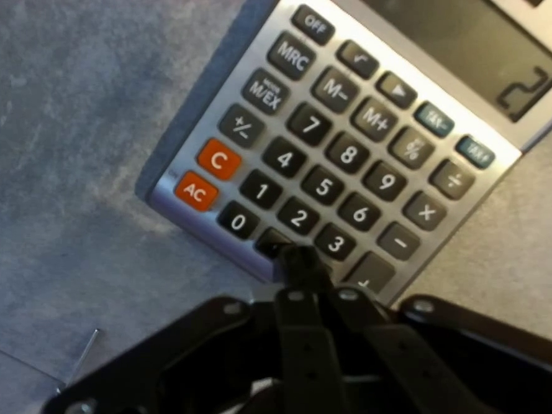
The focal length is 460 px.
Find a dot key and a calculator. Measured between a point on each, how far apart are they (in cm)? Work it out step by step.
Dot key: pixel (271, 242), depth ≈ 17.2 cm
Calculator: pixel (210, 205), depth ≈ 16.9 cm
Offset across the image ≈ 2.7 cm
Depth offset = 17.2 - 16.9 = 0.3 cm
Distance = √(offset across the image² + depth offset²) = √(2.7² + 0.3²) = 2.7 cm
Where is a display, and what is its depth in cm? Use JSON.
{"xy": [490, 56], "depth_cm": 15.4}
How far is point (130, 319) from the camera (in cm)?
19.3
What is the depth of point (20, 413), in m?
0.202
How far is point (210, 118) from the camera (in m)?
0.161
